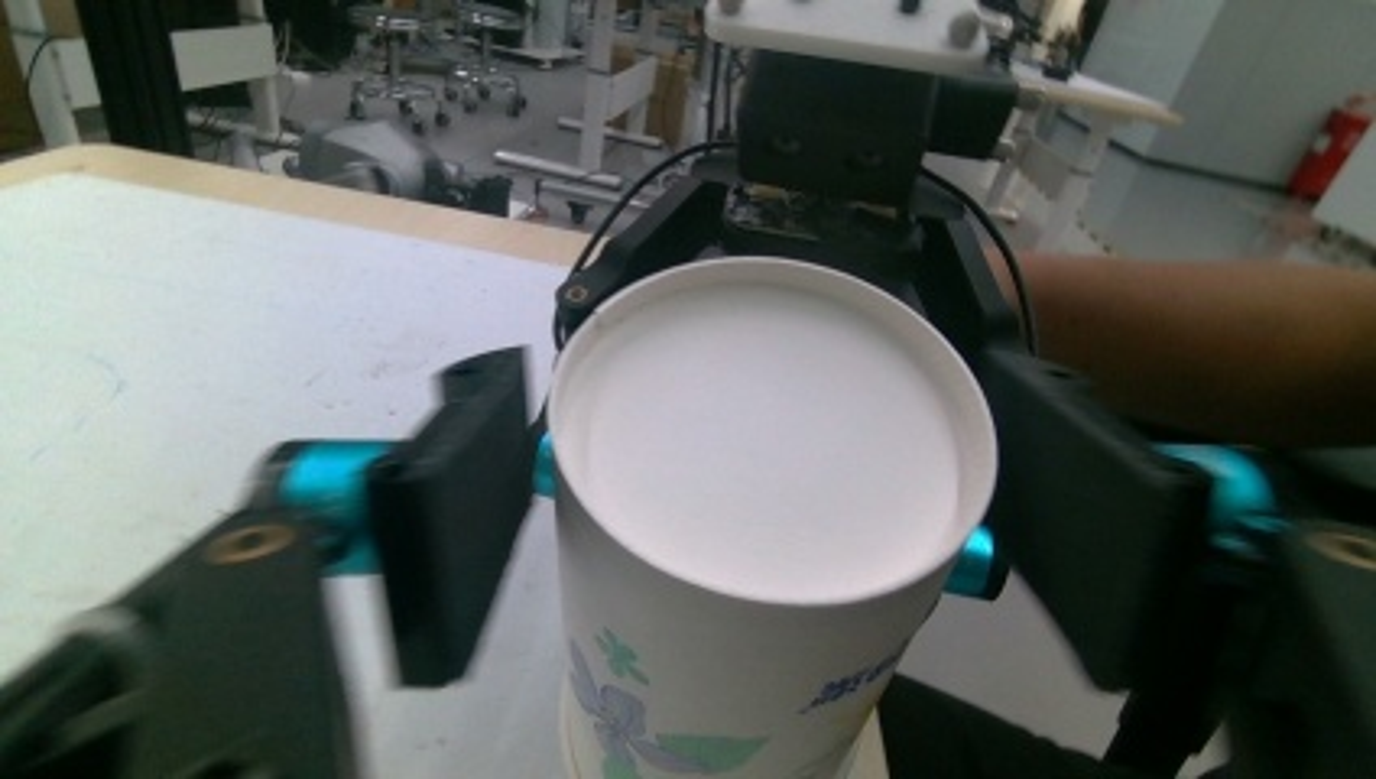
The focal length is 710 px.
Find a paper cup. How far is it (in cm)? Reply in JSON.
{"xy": [770, 430], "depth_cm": 9.0}
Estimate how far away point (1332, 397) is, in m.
0.284
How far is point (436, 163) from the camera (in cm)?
189.0
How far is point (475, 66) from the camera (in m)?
3.941
